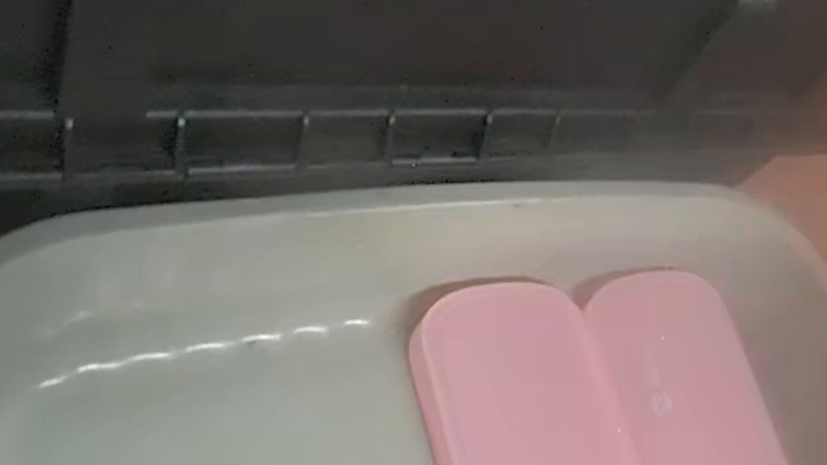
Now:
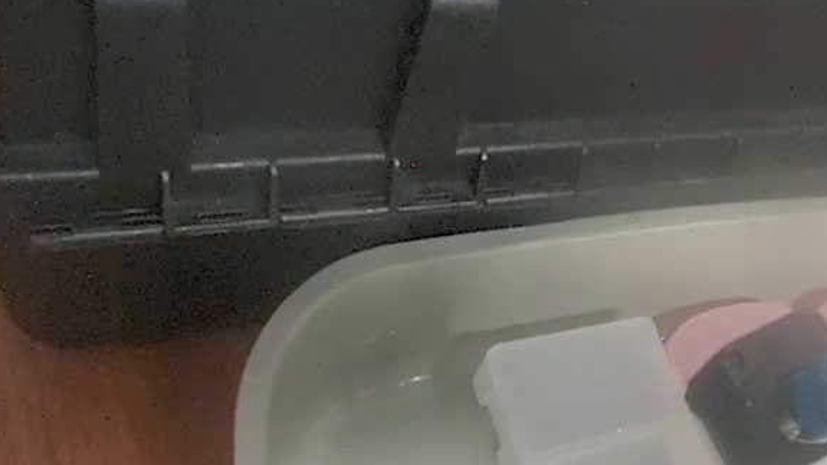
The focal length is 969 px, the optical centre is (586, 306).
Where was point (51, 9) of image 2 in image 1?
out of view
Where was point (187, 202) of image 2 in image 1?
out of view
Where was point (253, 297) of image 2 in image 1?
out of view
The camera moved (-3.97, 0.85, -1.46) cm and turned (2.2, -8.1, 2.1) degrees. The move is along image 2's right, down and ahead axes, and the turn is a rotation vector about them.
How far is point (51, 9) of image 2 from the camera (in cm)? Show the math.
In image 1: out of view, so can't triangulate
Depth by eye ≈ 19.7 cm
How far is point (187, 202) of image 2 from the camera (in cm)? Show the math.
In image 1: out of view, so can't triangulate
Depth by eye ≈ 24.4 cm
